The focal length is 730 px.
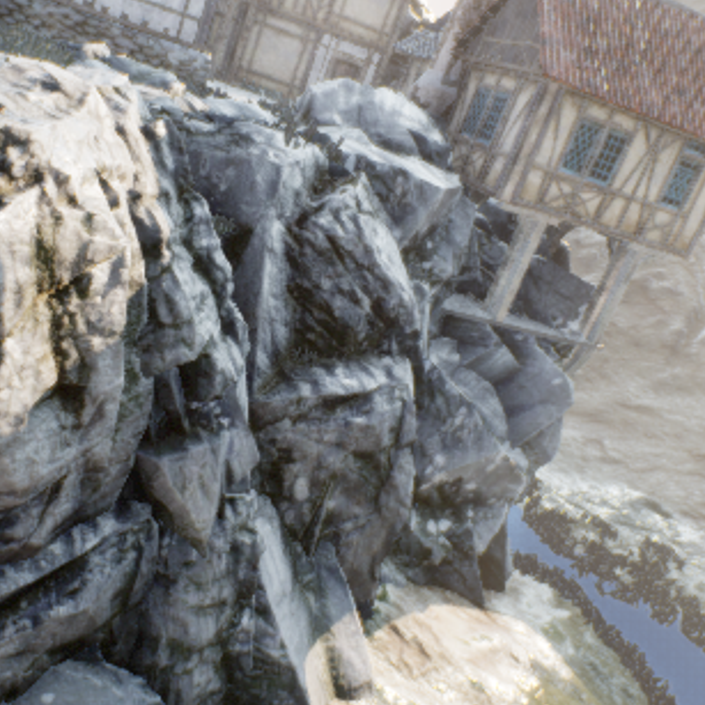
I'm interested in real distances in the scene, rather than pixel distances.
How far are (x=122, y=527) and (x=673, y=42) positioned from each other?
60.1 feet

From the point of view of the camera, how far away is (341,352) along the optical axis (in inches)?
530

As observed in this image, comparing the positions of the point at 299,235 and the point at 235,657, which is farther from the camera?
the point at 299,235

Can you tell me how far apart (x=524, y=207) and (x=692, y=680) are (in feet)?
42.3

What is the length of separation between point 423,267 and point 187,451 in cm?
1021

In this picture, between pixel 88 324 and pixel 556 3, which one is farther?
pixel 556 3

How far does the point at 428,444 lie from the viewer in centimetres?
1582

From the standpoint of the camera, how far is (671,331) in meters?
40.0

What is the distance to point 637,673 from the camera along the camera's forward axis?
64.8ft

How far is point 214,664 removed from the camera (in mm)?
10066

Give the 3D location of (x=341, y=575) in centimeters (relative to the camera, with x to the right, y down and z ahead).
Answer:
(-28, 373, 1315)

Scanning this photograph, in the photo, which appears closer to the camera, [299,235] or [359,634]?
[299,235]

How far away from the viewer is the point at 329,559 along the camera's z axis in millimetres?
13111

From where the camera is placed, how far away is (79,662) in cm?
870

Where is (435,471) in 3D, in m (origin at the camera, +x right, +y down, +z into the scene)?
(1.63, 2.41, 16.08)

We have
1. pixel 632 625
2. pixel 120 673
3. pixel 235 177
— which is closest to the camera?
pixel 120 673

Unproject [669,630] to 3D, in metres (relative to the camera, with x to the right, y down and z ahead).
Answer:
(8.72, 7.62, 22.91)

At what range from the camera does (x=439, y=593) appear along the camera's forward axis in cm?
1738

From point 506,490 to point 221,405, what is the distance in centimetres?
1108

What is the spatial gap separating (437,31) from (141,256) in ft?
66.1

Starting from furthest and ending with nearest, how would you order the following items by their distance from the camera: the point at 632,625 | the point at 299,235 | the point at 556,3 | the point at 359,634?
the point at 632,625, the point at 556,3, the point at 359,634, the point at 299,235

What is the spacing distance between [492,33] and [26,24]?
467 inches

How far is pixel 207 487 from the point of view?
907cm
